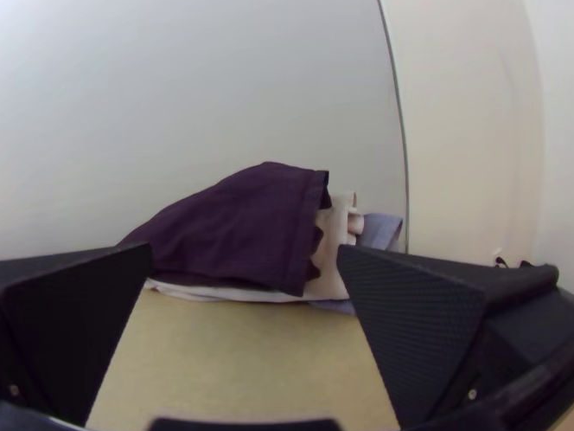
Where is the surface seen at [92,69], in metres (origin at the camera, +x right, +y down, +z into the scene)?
(-0.432, -0.318, 0.499)

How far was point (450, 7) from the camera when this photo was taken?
514 mm

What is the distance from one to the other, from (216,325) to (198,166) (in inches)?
16.50

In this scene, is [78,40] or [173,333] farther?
[78,40]

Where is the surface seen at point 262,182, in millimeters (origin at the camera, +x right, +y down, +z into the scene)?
(-29, -39, 344)

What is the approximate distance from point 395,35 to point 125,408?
89.1cm

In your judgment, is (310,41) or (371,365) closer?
(371,365)

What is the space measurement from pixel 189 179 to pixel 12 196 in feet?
1.64

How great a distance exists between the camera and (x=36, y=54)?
43.8cm

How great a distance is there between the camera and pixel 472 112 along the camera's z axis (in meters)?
0.63

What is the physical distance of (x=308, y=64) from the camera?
630 mm

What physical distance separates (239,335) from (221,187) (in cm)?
17.8

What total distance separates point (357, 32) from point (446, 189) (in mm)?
509

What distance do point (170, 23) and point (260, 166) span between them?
1.425 feet

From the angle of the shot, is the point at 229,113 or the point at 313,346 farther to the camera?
the point at 229,113

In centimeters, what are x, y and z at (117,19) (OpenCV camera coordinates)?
(-37.3, -43.4, 47.7)

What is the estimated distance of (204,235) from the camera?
321 millimetres

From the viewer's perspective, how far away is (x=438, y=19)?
0.56 meters

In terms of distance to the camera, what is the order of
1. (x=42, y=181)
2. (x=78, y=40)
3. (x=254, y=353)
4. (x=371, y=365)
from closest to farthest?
(x=371, y=365) → (x=254, y=353) → (x=78, y=40) → (x=42, y=181)

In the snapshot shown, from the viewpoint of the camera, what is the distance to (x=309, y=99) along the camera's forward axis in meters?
0.66

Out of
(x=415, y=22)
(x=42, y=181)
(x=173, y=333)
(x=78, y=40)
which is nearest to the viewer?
(x=173, y=333)

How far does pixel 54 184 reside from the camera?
550 millimetres

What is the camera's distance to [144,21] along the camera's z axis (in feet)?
1.64
